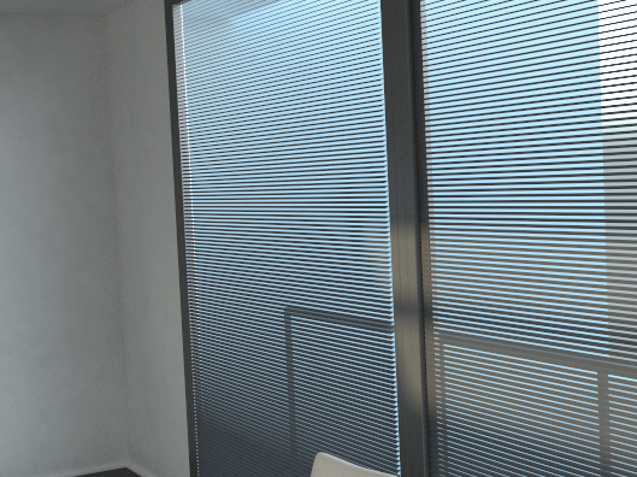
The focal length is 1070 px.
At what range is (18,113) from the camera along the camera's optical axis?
19.6ft

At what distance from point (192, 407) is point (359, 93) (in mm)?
2229

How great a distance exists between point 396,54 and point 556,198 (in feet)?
2.90

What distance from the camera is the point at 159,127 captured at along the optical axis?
563 cm

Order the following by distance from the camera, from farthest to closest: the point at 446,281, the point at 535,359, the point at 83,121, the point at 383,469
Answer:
the point at 83,121 > the point at 383,469 > the point at 446,281 > the point at 535,359

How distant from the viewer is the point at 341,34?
412 cm

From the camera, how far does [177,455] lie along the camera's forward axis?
5.74 meters

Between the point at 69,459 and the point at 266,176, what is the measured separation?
250cm

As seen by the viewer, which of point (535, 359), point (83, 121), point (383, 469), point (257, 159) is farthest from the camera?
point (83, 121)

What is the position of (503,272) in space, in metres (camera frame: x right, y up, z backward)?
(0.58, -0.11, -3.42)

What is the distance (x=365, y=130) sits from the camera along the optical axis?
4.04 metres

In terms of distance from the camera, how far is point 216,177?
5132 mm

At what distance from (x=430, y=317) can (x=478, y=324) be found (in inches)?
9.9

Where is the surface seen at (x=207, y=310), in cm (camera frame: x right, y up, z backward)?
(-55, -36, -529)

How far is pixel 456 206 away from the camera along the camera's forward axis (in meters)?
3.60

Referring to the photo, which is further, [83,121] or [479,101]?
[83,121]

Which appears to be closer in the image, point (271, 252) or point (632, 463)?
point (632, 463)

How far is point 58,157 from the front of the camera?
611 centimetres

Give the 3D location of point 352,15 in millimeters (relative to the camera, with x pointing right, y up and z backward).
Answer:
(123, 834, -4022)

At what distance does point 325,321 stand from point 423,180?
871mm

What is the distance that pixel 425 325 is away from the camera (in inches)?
151

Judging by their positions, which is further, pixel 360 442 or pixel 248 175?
pixel 248 175

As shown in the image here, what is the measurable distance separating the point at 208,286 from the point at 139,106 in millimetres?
1233
